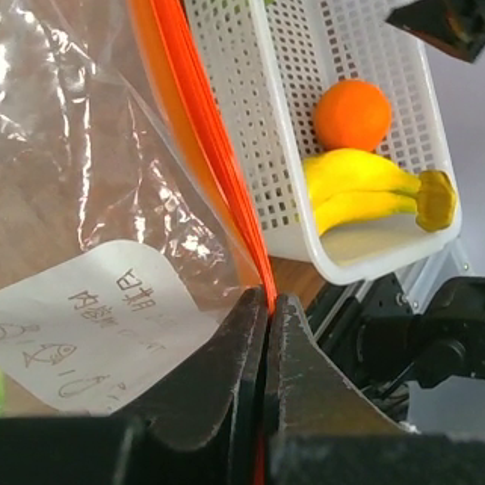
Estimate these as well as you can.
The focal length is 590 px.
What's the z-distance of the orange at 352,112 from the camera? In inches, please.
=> around 21.8 in
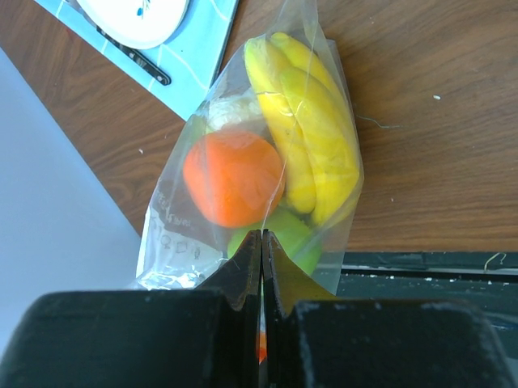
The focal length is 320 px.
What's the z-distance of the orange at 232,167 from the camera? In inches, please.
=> around 8.9 in
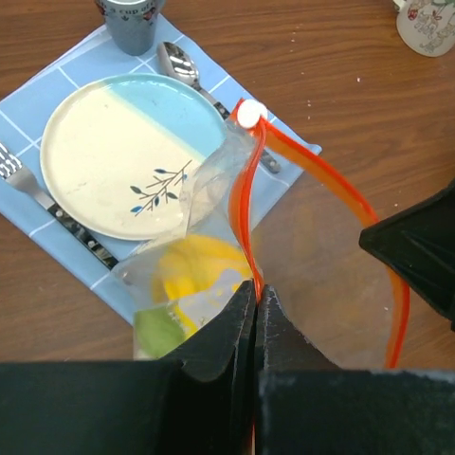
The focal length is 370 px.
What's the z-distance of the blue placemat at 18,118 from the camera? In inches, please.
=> around 15.9 in
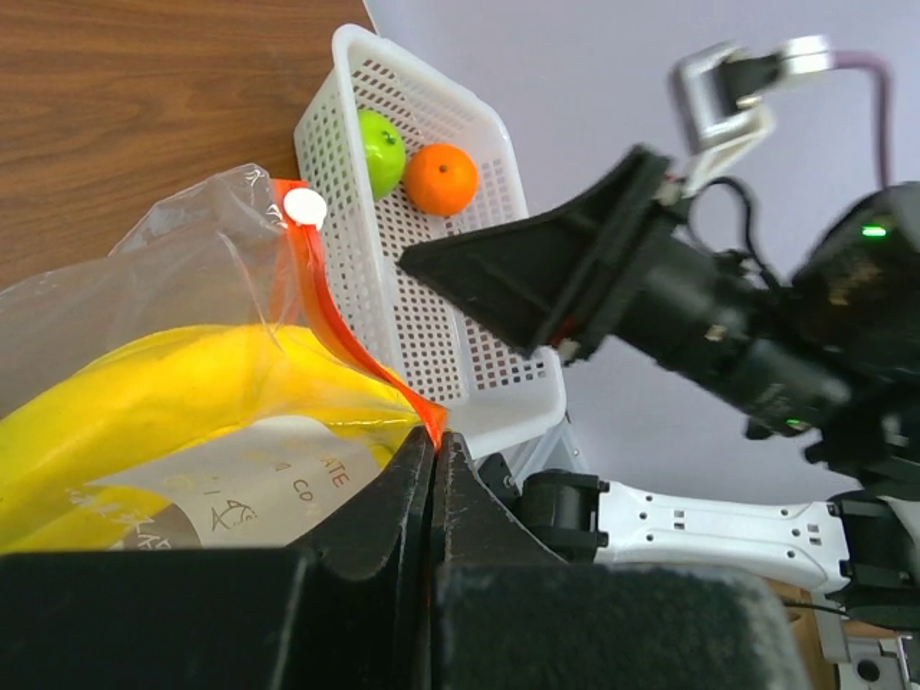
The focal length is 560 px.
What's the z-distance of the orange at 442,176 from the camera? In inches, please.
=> around 22.4 in
